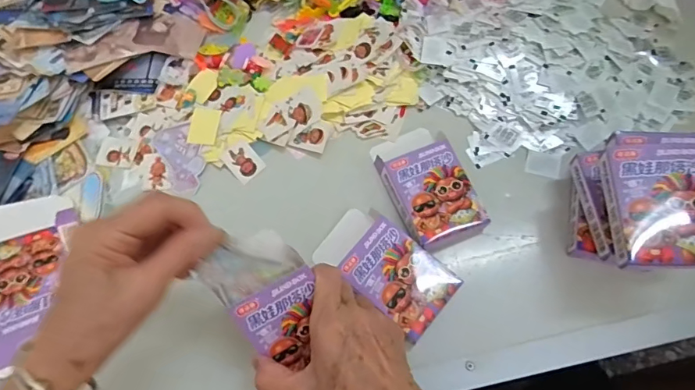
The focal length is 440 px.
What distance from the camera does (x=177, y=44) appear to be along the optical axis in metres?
0.49

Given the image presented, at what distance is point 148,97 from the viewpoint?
48.3 cm

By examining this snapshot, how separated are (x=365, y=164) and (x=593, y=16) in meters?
0.28

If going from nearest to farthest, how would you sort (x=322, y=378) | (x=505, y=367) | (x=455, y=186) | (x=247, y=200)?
1. (x=322, y=378)
2. (x=505, y=367)
3. (x=455, y=186)
4. (x=247, y=200)

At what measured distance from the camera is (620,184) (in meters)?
0.33

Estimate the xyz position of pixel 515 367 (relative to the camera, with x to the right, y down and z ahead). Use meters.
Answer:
(0.137, 0.141, 0.362)

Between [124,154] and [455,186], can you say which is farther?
[124,154]

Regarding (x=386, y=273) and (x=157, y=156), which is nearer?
(x=386, y=273)

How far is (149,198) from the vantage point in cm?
26.6

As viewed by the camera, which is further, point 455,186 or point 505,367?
point 455,186

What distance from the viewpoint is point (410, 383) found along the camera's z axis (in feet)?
0.96

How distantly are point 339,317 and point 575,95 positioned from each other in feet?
1.03

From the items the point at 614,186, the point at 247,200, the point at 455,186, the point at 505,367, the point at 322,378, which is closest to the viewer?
the point at 322,378

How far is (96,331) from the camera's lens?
24.3 centimetres

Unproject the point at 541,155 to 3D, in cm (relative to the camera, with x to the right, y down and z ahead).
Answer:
(18.8, -3.8, 43.0)

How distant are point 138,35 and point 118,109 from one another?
88 millimetres

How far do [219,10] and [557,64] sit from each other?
37.3 cm

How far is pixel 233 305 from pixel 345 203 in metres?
0.17

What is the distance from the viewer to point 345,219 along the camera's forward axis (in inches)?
16.52

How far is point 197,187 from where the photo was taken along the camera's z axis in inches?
17.67

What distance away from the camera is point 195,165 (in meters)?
0.45

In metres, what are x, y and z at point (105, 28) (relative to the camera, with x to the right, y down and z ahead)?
(-0.269, -0.185, 0.493)

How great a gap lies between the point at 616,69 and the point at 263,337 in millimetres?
421
